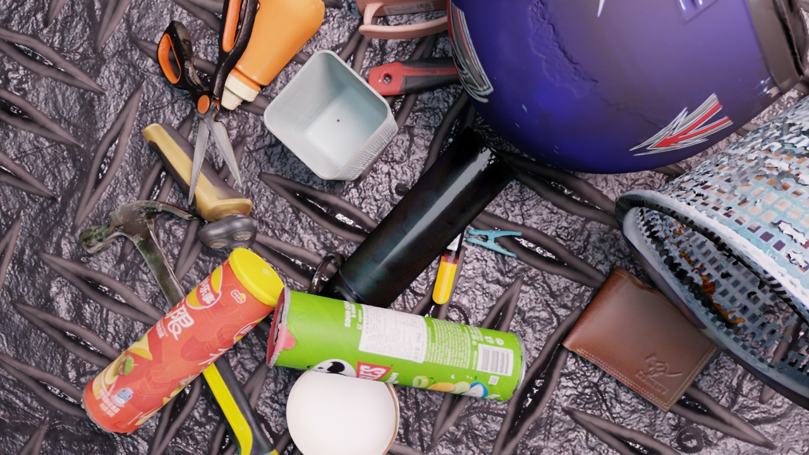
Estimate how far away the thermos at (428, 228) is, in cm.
58.2
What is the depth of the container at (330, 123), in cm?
56.5
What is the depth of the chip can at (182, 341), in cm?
57.8
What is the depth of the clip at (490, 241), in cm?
60.0
